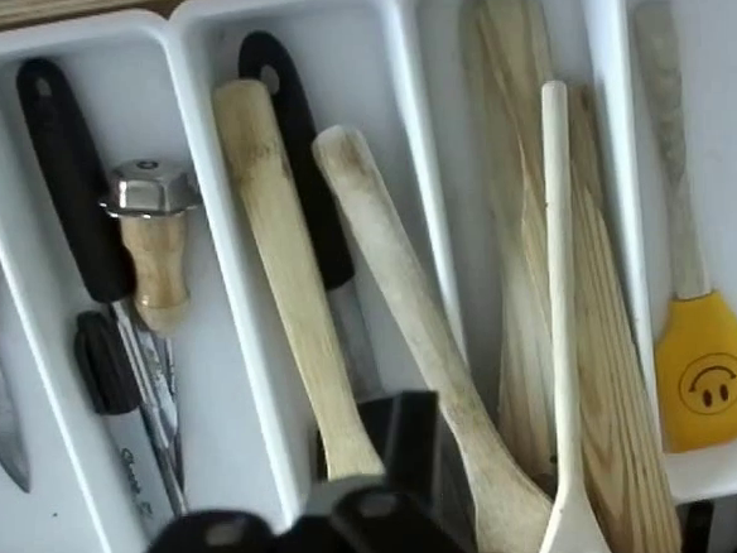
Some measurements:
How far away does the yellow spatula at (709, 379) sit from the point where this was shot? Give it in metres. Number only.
0.474

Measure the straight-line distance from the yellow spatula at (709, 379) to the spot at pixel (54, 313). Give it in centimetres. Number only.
33.0

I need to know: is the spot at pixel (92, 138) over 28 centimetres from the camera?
Yes.

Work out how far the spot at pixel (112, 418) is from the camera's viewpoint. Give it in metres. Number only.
0.470

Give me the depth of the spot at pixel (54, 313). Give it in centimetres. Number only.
45.1

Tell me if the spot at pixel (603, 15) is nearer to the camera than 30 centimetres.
No.

